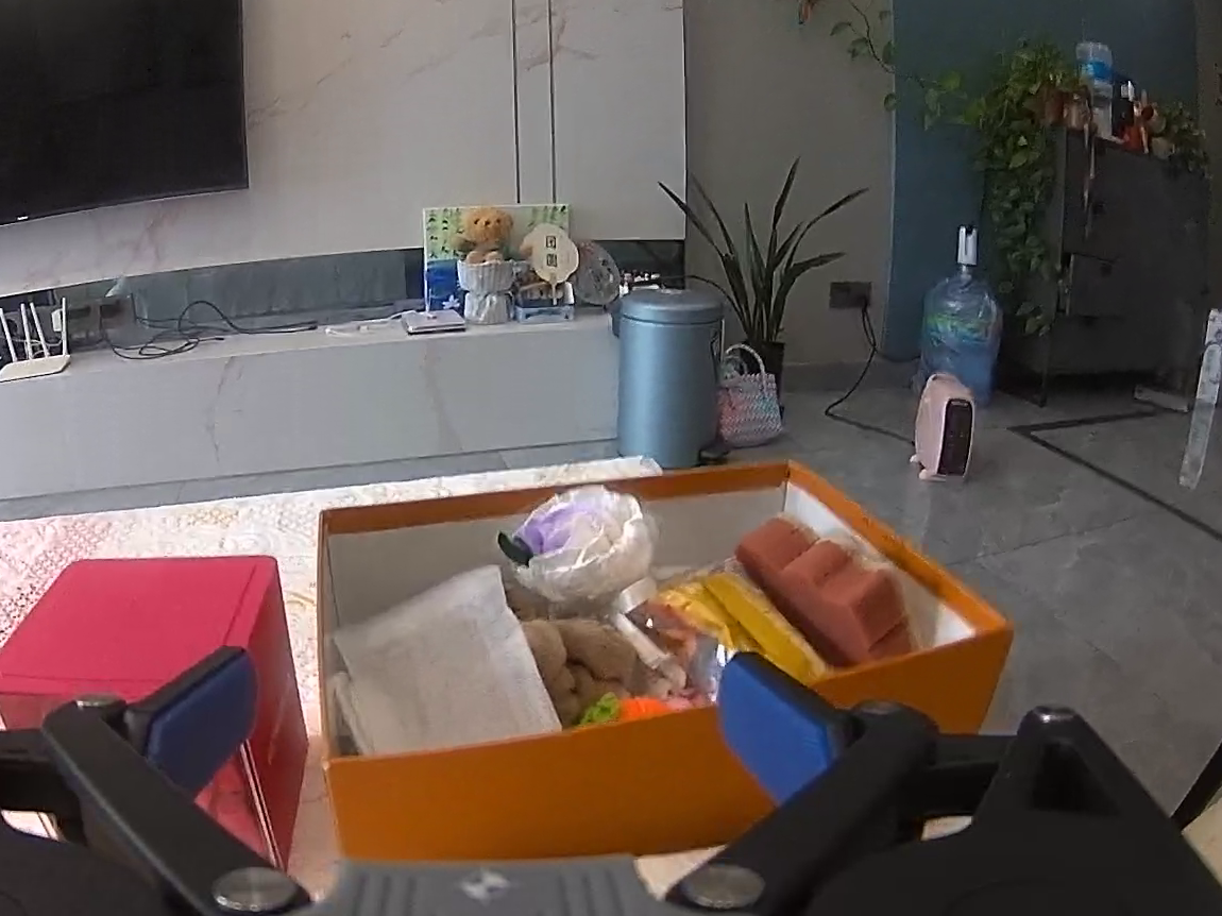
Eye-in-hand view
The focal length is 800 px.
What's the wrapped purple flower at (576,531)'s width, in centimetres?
It measures about 7.0cm.

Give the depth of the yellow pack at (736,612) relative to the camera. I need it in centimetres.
36.6cm, roughly.

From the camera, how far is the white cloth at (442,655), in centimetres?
It's 35.7cm away.

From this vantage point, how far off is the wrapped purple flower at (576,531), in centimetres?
Approximately 39.5cm.

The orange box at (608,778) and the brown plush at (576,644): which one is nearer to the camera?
The orange box is nearer.

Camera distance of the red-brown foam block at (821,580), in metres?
About 0.348m.

